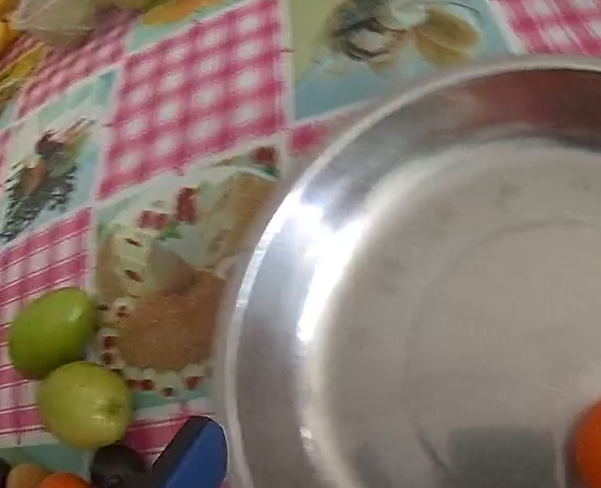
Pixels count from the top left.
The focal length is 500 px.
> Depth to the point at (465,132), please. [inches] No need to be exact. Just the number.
8
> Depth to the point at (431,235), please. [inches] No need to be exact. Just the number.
8
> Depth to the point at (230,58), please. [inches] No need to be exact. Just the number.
11
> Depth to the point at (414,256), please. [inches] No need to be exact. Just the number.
7
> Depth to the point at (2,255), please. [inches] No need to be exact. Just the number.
12
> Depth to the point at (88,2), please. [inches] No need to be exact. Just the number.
13
